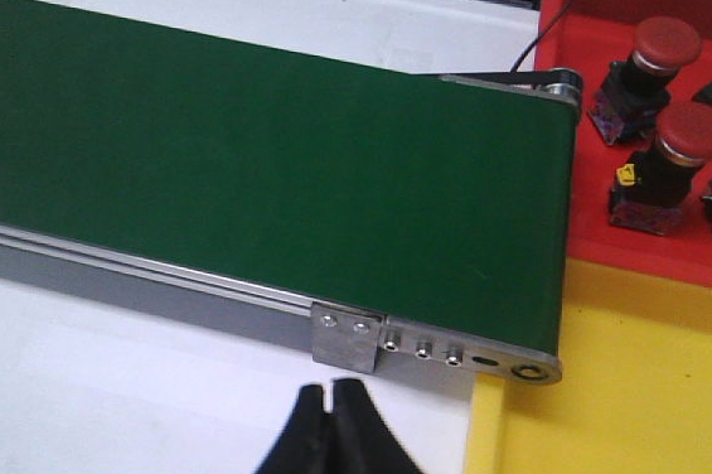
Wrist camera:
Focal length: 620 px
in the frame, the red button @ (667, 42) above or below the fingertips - above
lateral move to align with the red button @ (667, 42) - right by 189 mm
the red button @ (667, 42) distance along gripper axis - 281 mm
